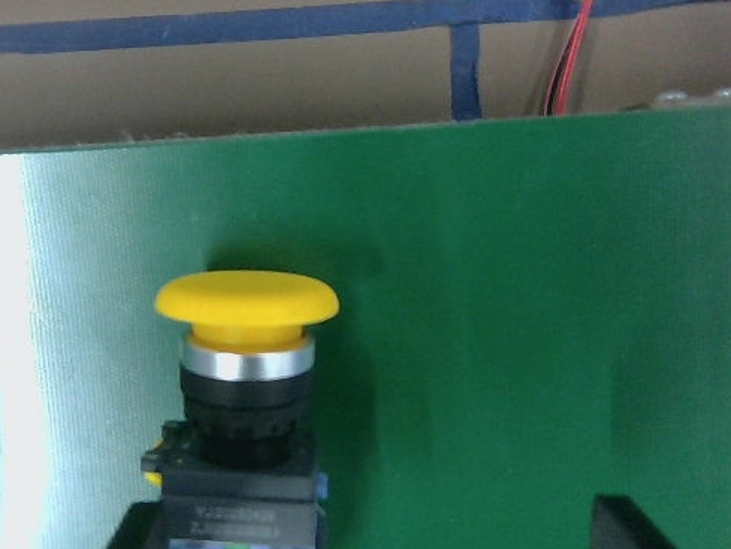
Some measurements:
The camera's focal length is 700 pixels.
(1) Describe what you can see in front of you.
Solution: A push-button switch with a wide yellow cap and a black body lies on a green surface, which looks pale with glare at the left. Beyond the green edge is a tan, cardboard-like surface with strips of blue tape and some thin red and black wires. Dark shapes, probably the tips of your gripper, show at the bottom edge.
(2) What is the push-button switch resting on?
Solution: The green surface.
(3) How far off is the yellow mushroom-capped push-button switch @ 244,353 from the spot at 531,264, in millimetres? Format: JSON
Solution: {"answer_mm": 74}
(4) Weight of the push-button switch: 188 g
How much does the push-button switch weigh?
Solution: The push-button switch weighs 188 g.
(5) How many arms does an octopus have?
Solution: An octopus has eight arms.
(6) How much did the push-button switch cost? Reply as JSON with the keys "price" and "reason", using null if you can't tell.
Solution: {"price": null, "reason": "The photo doesn't show what the switch cost."}
